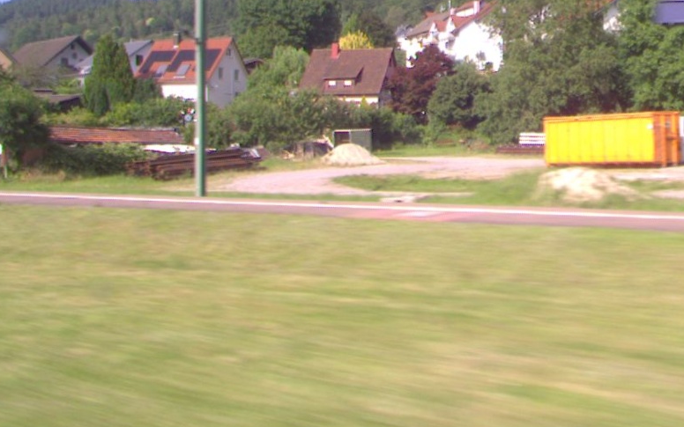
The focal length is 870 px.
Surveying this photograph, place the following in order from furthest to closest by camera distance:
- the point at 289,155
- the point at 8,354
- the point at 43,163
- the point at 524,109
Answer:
the point at 524,109, the point at 289,155, the point at 43,163, the point at 8,354

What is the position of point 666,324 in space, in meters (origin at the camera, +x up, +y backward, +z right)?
(-1.03, -7.84, 3.06)

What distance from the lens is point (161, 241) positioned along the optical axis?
15082mm

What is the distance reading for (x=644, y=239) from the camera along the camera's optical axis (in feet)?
35.3

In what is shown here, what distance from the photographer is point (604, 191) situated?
2155cm

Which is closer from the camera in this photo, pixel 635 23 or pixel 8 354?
pixel 8 354

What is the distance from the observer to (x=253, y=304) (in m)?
9.70

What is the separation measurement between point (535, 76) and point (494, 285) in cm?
6739

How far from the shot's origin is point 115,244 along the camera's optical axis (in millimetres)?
15436

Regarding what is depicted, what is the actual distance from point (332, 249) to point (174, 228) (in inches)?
141

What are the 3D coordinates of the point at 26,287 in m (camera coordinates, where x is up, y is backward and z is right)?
(-0.86, -11.98, -3.80)

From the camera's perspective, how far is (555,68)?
7506 centimetres

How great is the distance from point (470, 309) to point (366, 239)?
13.5 feet

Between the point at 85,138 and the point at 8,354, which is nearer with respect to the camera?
the point at 8,354

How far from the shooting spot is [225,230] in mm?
14717

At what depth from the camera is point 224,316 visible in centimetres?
892

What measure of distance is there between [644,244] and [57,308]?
6.67m

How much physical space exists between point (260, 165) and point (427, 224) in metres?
39.6

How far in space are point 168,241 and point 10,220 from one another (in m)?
4.72

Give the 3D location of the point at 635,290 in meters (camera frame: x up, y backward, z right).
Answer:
(-0.87, -9.47, 3.32)

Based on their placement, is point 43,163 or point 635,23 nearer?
point 43,163

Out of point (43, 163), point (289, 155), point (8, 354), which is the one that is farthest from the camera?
point (289, 155)

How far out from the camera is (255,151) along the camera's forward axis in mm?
57853
